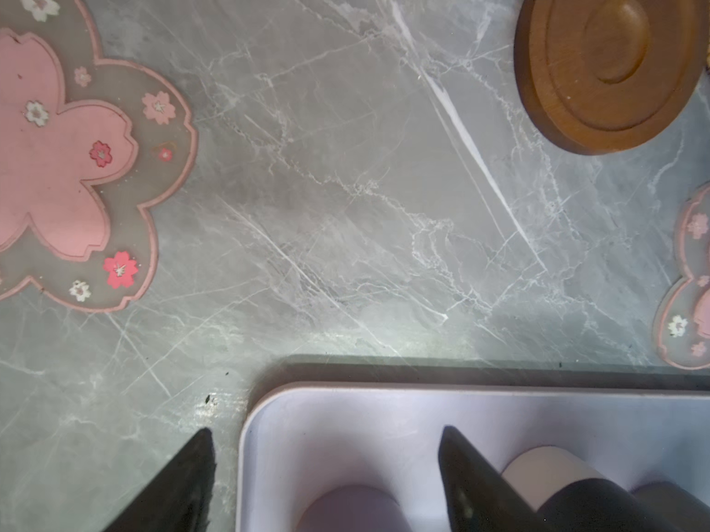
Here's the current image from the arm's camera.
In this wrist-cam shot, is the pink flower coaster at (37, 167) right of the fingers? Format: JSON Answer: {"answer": false}
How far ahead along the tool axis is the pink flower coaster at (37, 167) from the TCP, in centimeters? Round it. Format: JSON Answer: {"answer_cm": 10}
